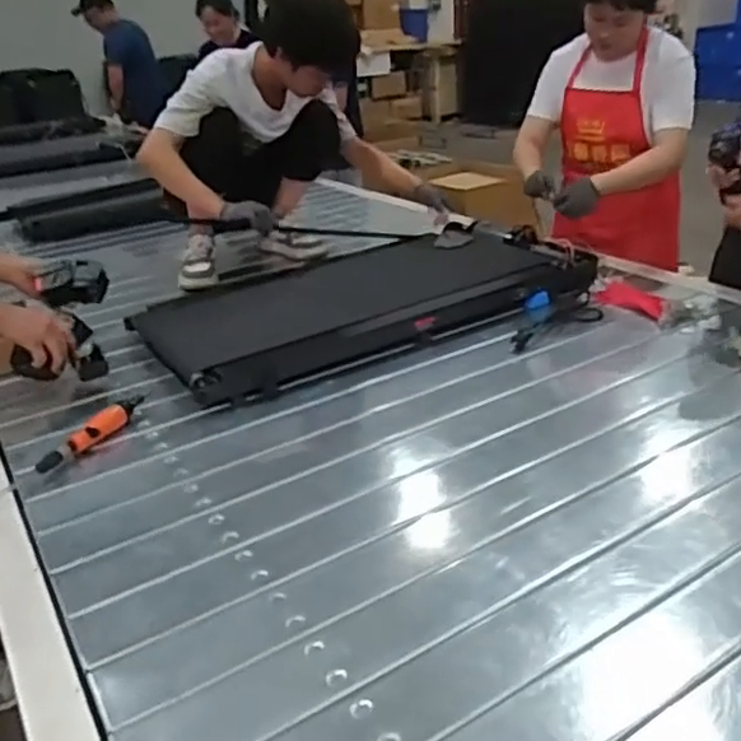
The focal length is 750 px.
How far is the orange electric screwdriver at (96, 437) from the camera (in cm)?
133.3
